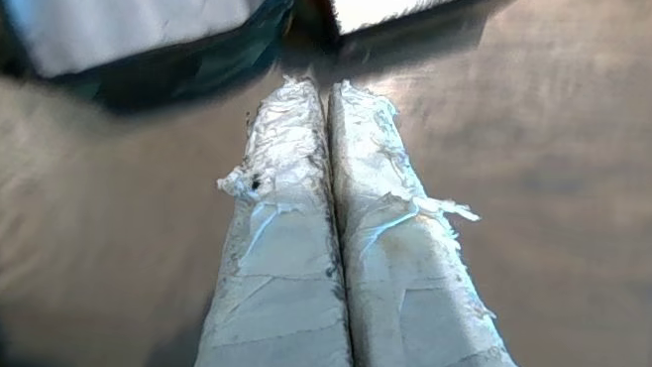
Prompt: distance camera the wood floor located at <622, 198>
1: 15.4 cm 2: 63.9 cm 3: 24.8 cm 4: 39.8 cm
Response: 2: 63.9 cm

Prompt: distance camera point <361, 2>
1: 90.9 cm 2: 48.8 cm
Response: 2: 48.8 cm

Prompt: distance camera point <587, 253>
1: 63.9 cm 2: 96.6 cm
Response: 1: 63.9 cm

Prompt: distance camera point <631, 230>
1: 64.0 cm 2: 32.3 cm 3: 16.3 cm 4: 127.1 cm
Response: 1: 64.0 cm

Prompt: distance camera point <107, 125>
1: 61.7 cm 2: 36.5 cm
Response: 1: 61.7 cm

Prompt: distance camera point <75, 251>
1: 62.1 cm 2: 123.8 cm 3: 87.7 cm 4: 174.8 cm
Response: 1: 62.1 cm

